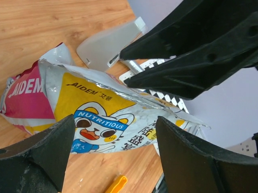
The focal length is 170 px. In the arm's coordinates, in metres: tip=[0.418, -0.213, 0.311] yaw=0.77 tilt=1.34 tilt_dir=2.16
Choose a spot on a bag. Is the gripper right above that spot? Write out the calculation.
Bag: at (104, 108)
Spot straight below the gripper: (28, 147)
Gap right in the image ~ 0.036 m
Gap up in the image ~ 0.035 m
Image right, in the arm's axes = (cos(yaw), sin(yaw)) = (cos(0.77), sin(0.77)) = (0.718, 0.696)
Image up, in the arm's axes = (-sin(yaw), cos(yaw)) = (-0.696, 0.718)
Move = gap right * image right + gap up * image up = 0.036 * (0.718, 0.696) + 0.035 * (-0.696, 0.718) = (0.001, 0.050) m
Target = tip + move = (0.418, -0.213) + (0.001, 0.050) = (0.419, -0.163) m
Distance to move = sqrt(0.001**2 + 0.050**2) = 0.050 m
Lined up (within 0.02 m)? 0.050 >= 0.02, so no
